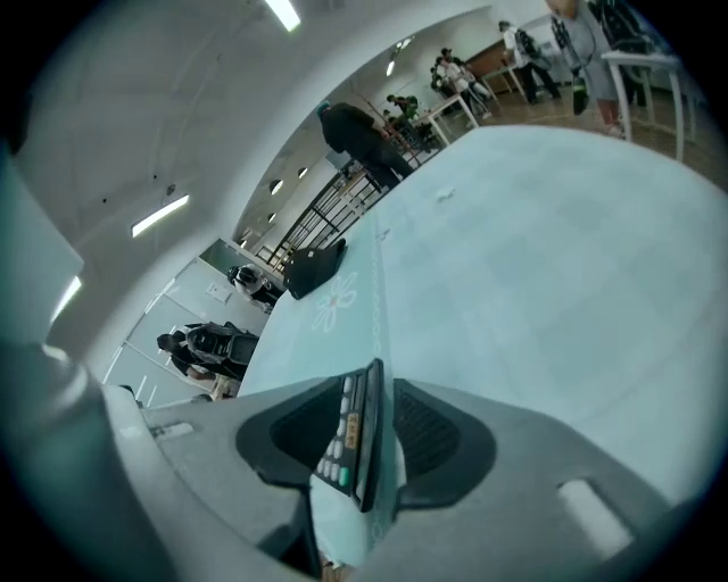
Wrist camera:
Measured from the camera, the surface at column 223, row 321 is one hundred two inches away.
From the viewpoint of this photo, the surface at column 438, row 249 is nine inches away.
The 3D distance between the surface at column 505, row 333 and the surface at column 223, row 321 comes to one hundred forty-seven inches.
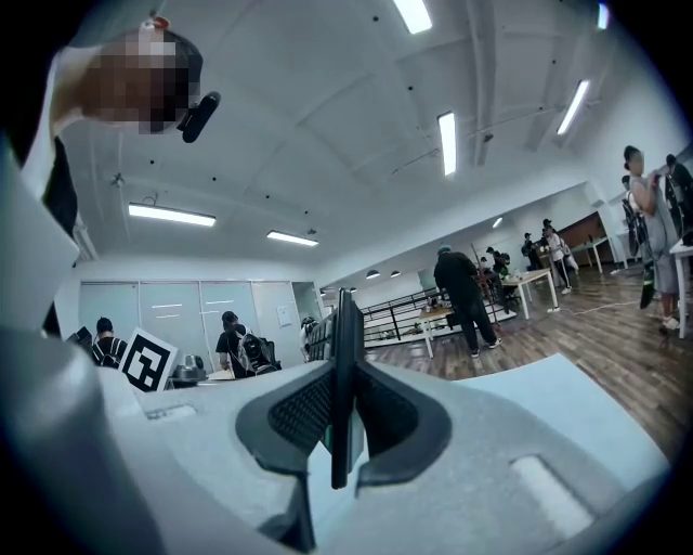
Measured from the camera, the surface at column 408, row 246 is one hundred forty-two inches away.
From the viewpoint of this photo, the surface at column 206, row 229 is one hundred one inches away.
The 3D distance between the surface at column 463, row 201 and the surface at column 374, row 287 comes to one hundred ninety-one inches.
